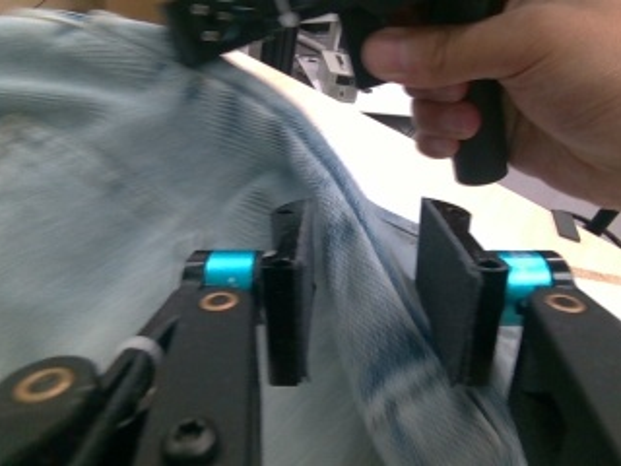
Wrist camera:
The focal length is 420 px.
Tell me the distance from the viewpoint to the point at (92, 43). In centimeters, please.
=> about 16.6 centimeters
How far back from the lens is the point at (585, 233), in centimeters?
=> about 39.8 centimeters
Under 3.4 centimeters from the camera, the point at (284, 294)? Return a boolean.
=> false
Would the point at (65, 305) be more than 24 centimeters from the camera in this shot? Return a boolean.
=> false
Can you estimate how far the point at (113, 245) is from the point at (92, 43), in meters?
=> about 0.079 meters
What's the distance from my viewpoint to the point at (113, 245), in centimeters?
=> about 16.2 centimeters
